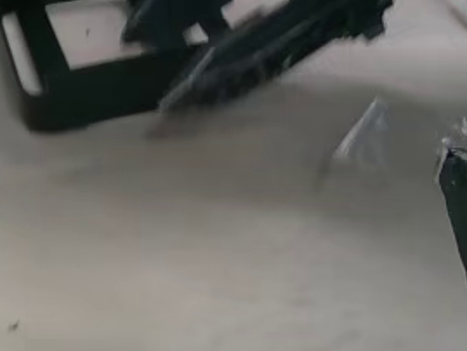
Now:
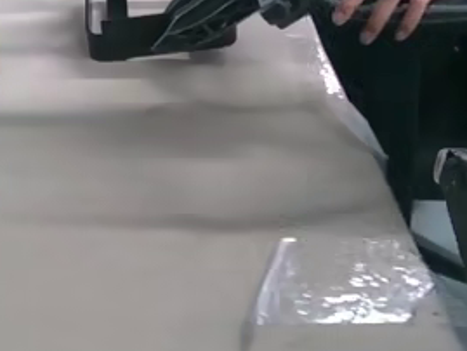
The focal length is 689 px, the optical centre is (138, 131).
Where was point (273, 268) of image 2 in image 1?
[362, 119]
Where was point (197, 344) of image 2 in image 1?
[275, 169]
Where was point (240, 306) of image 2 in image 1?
[323, 146]
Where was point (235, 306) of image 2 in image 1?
[318, 145]
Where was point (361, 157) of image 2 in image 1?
out of view
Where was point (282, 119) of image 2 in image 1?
out of view
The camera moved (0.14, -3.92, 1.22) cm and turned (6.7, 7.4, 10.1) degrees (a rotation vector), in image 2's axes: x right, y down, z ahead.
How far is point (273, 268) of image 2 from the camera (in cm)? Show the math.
Same point in image 1: (362, 119)
Lens distortion: small
Corrected for the turn = (362, 119) rotated by (-6.7, -7.4, -10.1) degrees = (269, 168)
Parallax in y = 168 - 268 = -100 px
Pixels from centre = 168 - 131 = 37 px
Depth = (focal length * move down - pixels from centre * move ahead) / parallax = (689 * (-3.92) - 37 * 1.22) / (-100) = (-2700.88 - 45.14) / (-100) = -2746.02 / (-100) = 27.5 cm
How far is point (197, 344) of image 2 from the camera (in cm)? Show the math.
Same point in image 1: (275, 169)
Lens distortion: small
Corrected for the turn = (275, 169) rotated by (-6.7, -7.4, -10.1) degrees = (197, 232)
Parallax in y = 232 - 344 = -112 px
Pixels from centre = 232 - 131 = 101 px
Depth = (focal length * move down - pixels from centre * move ahead) / parallax = (689 * (-3.92) - 101 * 1.22) / (-112) = (-2700.88 - 123.22) / (-112) = -2824.1 / (-112) = 25.2 cm
